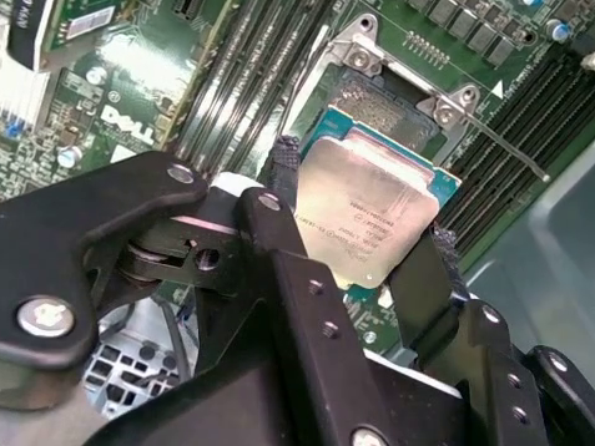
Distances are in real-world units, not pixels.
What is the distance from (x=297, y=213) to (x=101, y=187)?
65mm

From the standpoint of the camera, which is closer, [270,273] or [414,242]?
[270,273]

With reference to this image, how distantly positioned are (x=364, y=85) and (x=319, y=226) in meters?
0.099

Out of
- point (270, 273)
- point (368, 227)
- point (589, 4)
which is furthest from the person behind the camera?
point (589, 4)

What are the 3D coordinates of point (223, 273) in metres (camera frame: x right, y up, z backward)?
(-0.016, -0.011, -0.106)

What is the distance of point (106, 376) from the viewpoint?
30.9cm

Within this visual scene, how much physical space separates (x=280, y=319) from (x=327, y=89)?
6.56 inches

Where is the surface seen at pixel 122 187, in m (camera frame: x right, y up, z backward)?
(-0.032, 0.006, -0.092)

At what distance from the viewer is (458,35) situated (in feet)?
0.676

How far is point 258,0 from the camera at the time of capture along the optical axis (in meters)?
0.209

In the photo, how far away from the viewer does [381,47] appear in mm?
215

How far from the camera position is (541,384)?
4.13 inches

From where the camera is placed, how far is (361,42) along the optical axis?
0.213 m

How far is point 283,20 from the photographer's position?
21.2 centimetres

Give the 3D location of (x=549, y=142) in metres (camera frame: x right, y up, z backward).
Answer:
(0.118, 0.038, -0.229)

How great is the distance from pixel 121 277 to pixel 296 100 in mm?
149

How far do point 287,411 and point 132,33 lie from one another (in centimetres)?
20.1

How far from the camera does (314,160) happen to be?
0.137 metres

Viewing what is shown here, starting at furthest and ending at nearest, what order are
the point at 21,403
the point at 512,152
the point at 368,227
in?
the point at 512,152 → the point at 368,227 → the point at 21,403

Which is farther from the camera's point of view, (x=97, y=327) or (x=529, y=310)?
(x=529, y=310)

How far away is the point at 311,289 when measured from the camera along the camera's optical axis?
0.281 feet

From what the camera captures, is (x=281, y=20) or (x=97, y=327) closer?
(x=97, y=327)

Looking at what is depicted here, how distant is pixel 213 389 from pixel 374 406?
0.022m
